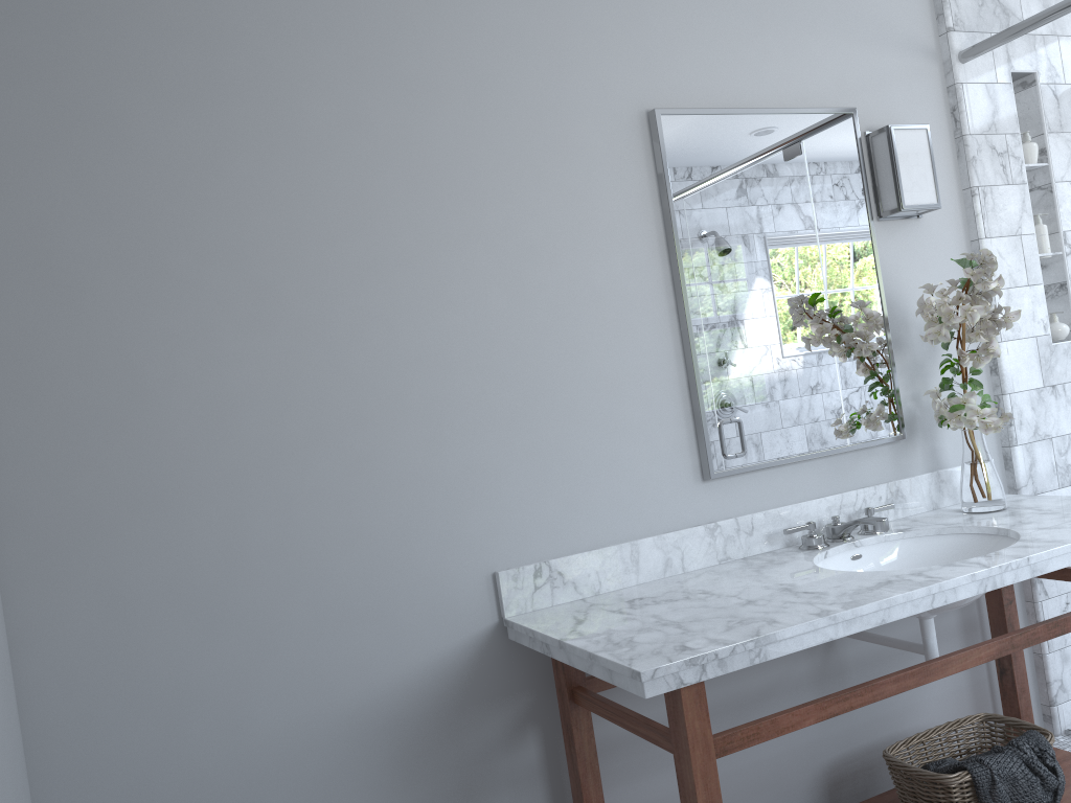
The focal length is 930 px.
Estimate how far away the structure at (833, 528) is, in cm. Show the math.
Opposite edges: (783, 531), (894, 506)
Actual span ≈ 30.6 cm
Span in pixels = √((894 - 783)² + (531 - 506)²) = 114 px
Depth = focal length × actual span / span in pixels = 930 × 30.6 / 114 = 249.6 cm
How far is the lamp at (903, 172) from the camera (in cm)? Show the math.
Opposite edges: (895, 125), (908, 218)
Actual span ≈ 27.6 cm
Span in pixels = √((908 - 895)² + (218 - 125)²) = 94 px
Depth = focal length × actual span / span in pixels = 930 × 27.6 / 94 = 273.1 cm
